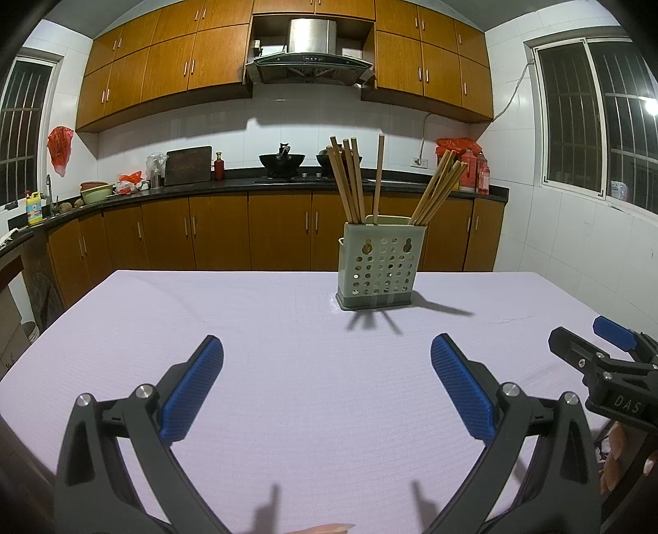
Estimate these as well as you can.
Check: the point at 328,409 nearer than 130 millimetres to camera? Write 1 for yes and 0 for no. 0
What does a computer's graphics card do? It processes and renders the images that are shown on the screen.
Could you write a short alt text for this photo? A holder of wooden chopsticks stands on a pale table in a kitchen with wooden cabinets, with gripper jaws in the foreground.
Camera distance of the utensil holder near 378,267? around 399 millimetres
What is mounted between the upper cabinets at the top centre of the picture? It's a range hood with a shiny metal duct cover.
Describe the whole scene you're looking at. You're looking at a kitchen with white tiled walls, brown wooden cabinets and a dark countertop running along the back. A pale lavender table fills the foreground, holding a perforated container of chopsticks. Dark gripper jaws with blue pads reach in from the bottom, and another gripper is visible at the right edge.
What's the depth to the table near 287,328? around 360 millimetres
